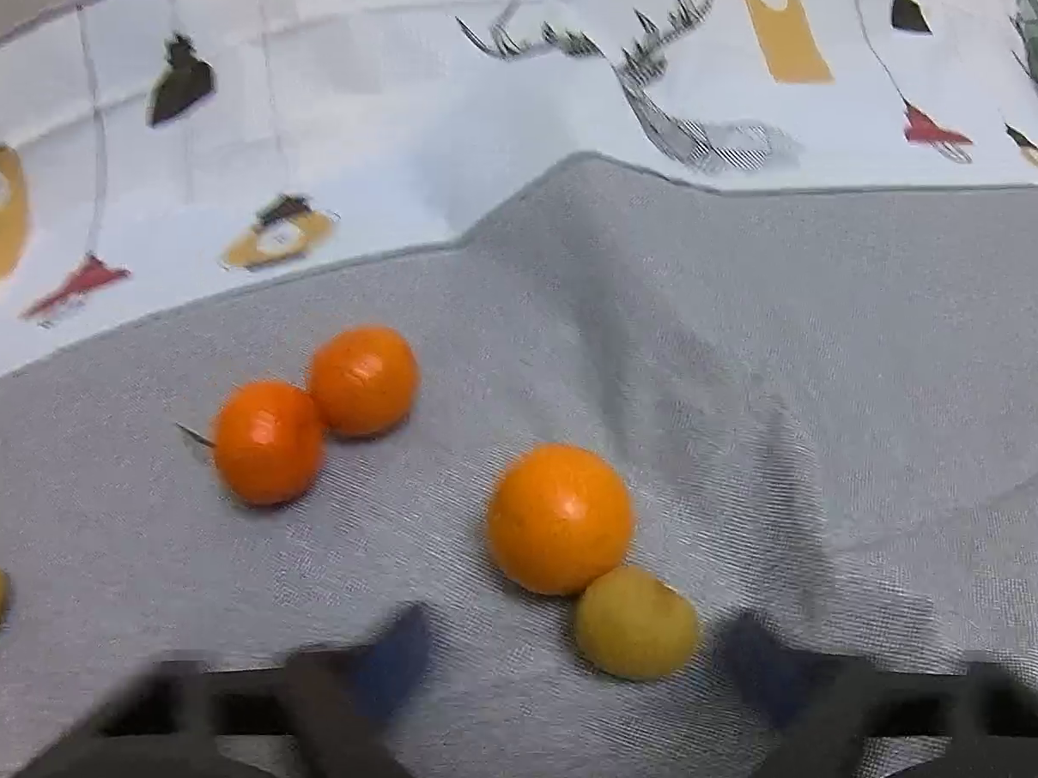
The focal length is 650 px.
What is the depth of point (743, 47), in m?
0.38
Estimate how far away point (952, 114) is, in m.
0.42
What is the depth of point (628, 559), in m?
0.17
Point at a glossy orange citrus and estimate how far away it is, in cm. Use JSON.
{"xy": [557, 516], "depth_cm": 15.3}
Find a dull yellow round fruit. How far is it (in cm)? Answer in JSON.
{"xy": [636, 623], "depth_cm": 14.3}
